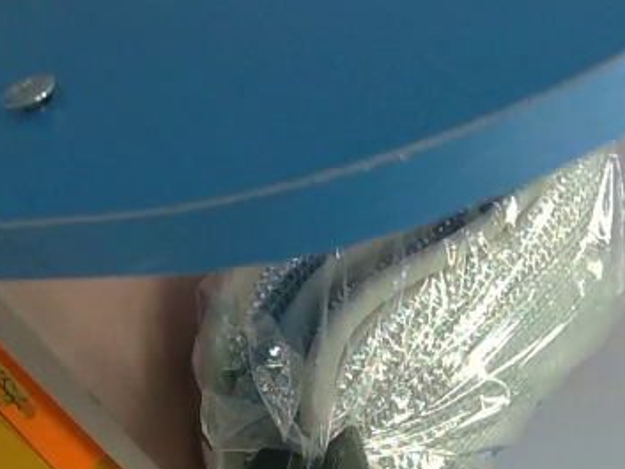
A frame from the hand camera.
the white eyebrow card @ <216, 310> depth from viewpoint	White eyebrow card not visible.
